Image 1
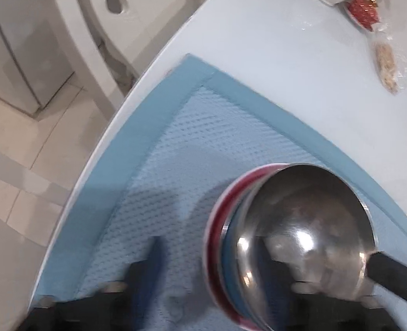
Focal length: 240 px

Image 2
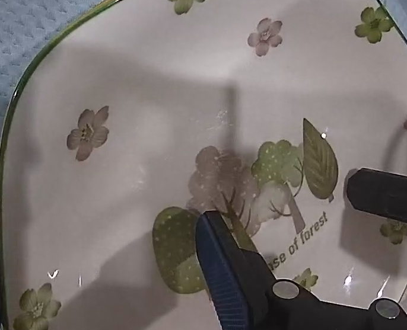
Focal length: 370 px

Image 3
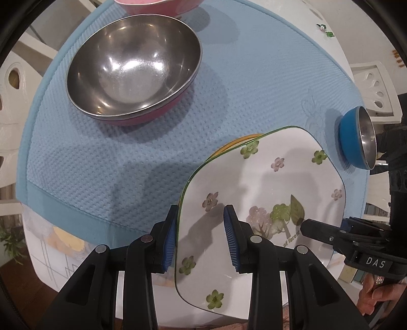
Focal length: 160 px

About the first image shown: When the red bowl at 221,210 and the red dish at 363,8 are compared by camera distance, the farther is the red dish.
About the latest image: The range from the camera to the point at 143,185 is 13.9 centimetres.
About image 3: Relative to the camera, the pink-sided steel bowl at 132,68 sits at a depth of 13.8 centimetres.
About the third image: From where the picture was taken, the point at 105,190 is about 13.1 centimetres away.
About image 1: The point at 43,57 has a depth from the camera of 68.1 centimetres.
